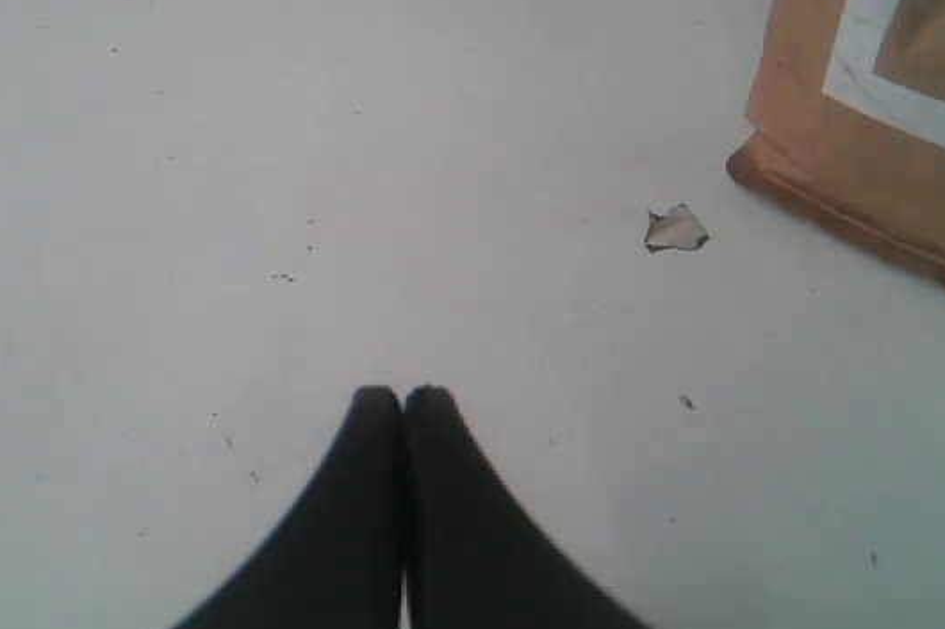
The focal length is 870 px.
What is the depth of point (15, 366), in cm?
32.8
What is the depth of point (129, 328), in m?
0.33
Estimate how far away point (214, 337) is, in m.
0.32
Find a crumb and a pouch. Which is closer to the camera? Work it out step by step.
Crumb: pixel (676, 230), depth ≈ 31.3 cm
Pouch: pixel (874, 63), depth ≈ 24.6 cm
Depths: 24.6 < 31.3
Closer: pouch
